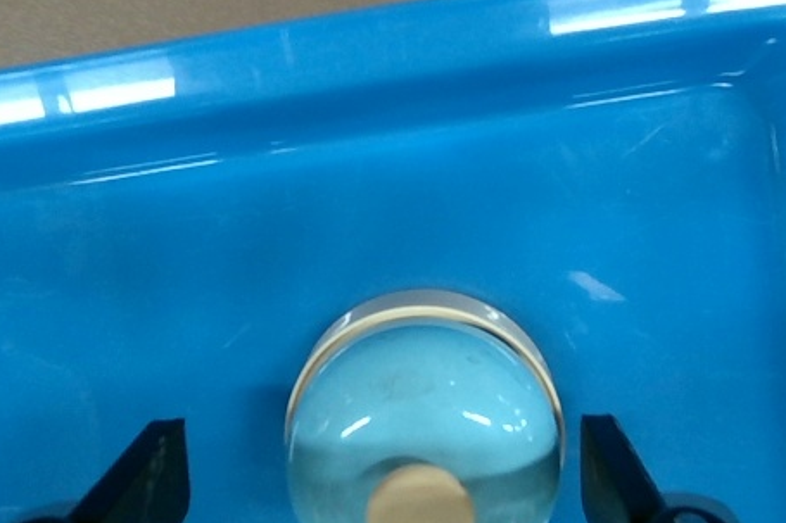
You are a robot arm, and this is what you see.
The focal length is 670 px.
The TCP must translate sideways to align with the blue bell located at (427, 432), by 1.1 cm to the right.
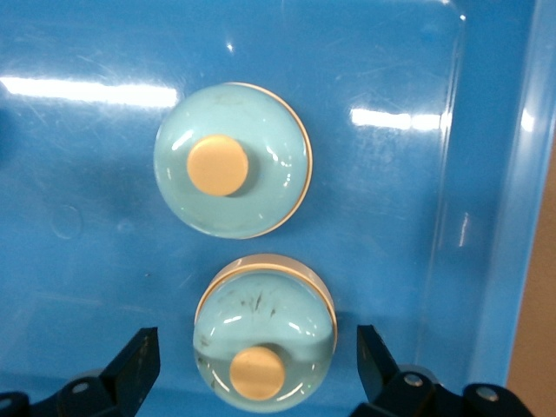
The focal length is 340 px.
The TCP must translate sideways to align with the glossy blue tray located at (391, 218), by 6.0 cm to the right.
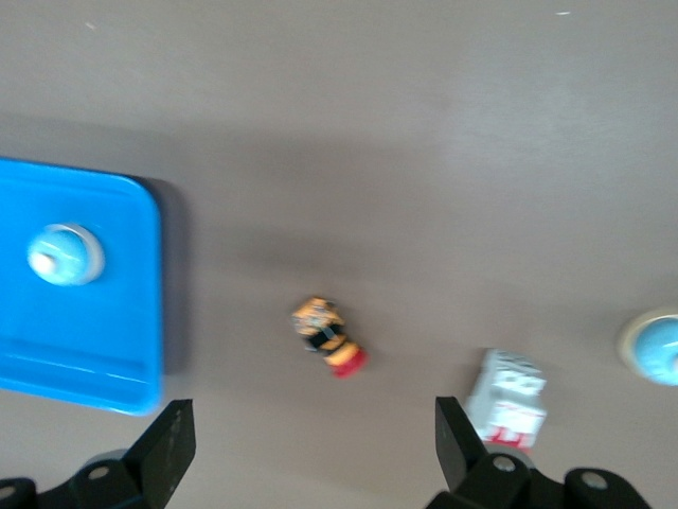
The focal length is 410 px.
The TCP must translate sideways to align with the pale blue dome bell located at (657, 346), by 27.8 cm to the right.
